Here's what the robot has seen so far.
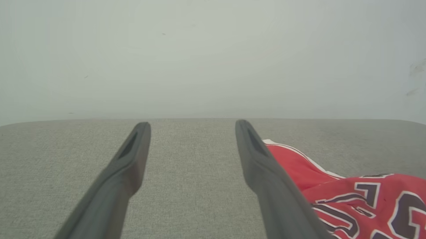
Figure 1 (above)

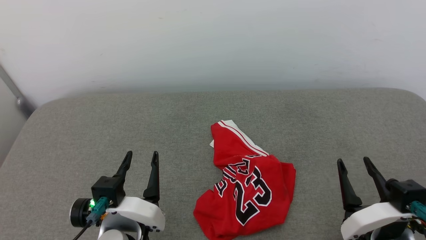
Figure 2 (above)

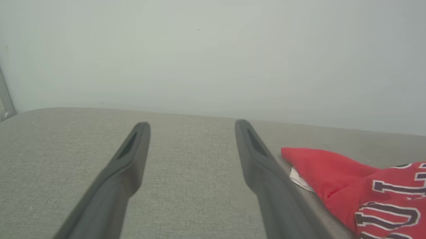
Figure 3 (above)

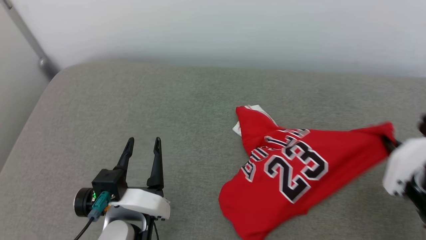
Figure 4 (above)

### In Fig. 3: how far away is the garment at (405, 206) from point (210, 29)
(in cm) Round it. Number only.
48

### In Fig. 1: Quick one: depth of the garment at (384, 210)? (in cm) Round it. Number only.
20

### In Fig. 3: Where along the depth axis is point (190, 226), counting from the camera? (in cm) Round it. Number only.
23

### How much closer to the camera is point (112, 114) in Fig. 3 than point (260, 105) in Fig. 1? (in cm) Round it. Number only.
23

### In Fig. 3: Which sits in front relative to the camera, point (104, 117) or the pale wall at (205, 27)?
point (104, 117)

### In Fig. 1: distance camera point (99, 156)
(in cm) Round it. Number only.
33

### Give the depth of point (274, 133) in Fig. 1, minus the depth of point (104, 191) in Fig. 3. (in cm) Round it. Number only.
37

